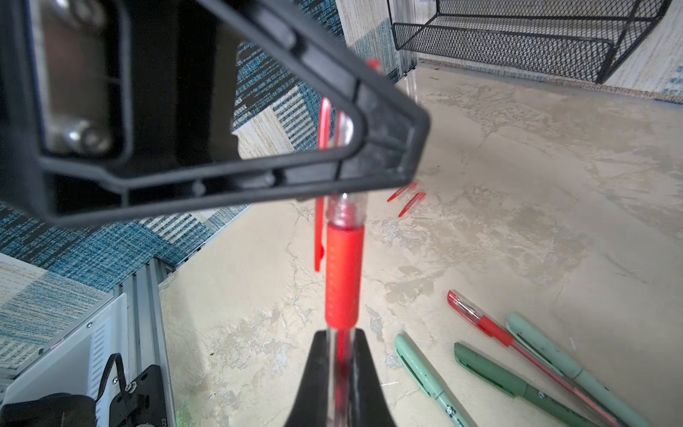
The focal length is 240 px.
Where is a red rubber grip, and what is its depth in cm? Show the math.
Location: (340, 301)
Edge pixels: (326, 276), (360, 278)
Size in pixels = sqrt((360 - 326)**2 + (278 - 276)**2) = 34 px
Actual size ~ 1.1 cm
Depth = focal length * actual size / size in pixels = 240 * 1.1 / 34 = 7.8 cm
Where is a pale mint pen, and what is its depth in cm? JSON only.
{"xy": [418, 367], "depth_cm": 23.5}
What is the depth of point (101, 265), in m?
0.449
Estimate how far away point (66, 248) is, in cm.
40.6
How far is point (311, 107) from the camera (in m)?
0.538
